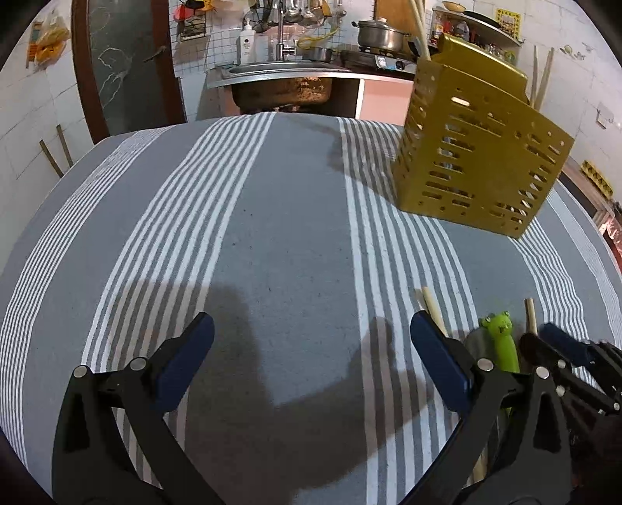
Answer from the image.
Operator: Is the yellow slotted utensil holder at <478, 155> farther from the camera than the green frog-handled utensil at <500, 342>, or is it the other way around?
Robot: The farther one is the yellow slotted utensil holder.
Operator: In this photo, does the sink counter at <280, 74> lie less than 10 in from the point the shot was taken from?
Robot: No.
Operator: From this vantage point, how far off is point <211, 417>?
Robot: Its depth is about 3.6 in.
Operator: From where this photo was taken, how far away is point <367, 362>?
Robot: Approximately 4.6 in.
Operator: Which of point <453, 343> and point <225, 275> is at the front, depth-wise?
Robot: Point <453, 343> is nearer the lens.
